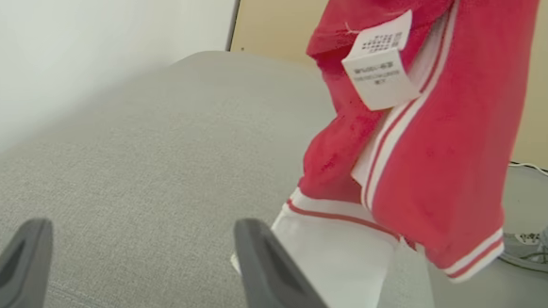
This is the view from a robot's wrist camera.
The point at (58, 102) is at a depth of 31.8 inches.
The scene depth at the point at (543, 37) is 75.0 inches.
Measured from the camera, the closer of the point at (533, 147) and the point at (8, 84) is the point at (8, 84).
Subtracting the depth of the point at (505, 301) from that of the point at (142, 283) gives -30.9 inches.
